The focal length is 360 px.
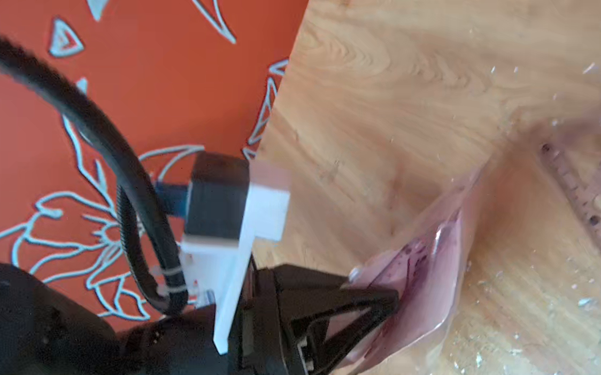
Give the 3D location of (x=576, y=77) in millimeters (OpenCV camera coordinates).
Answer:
(164, -62, 190)

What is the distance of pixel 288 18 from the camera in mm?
586

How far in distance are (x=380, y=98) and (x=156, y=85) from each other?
1.170 ft

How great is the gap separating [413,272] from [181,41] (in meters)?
0.473

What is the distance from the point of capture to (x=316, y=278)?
0.220 m

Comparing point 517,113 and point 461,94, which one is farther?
point 461,94

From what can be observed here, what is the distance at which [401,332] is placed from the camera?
0.212m

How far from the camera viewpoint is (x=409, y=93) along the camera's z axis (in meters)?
0.314

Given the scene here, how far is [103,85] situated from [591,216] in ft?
1.888

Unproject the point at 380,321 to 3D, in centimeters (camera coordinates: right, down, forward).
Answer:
(5.2, 8.0, 22.0)

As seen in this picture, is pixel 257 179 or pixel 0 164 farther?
pixel 0 164

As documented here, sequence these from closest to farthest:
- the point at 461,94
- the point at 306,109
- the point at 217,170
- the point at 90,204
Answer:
the point at 217,170
the point at 461,94
the point at 306,109
the point at 90,204

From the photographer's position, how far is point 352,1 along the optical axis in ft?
1.425

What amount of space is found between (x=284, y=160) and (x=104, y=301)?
408mm

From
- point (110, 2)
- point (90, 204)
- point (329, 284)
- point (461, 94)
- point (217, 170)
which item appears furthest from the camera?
point (90, 204)

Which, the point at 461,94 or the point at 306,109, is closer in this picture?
the point at 461,94

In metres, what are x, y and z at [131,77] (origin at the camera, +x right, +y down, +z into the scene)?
(-0.223, -0.139, 0.553)

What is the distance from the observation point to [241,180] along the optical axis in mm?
170

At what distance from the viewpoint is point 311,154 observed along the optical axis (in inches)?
17.56

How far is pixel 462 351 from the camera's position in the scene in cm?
22.0

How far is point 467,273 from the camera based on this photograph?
228mm

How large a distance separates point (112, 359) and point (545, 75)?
0.292 metres

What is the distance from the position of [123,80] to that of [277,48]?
22.0cm
